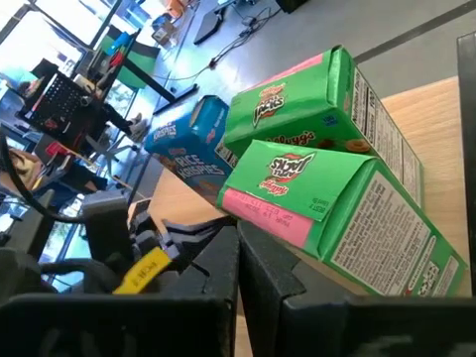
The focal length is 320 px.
**Before I do anything, I need to know how wide the green cereal box at (323, 197) is.
[a] 2.1 cm
[b] 4.2 cm**
[b] 4.2 cm

